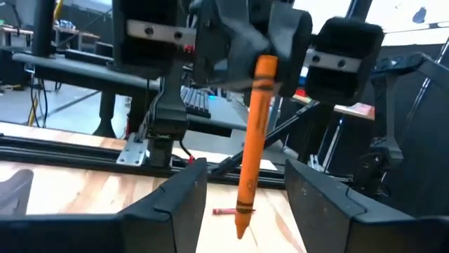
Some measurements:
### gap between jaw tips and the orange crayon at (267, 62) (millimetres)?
50 mm.

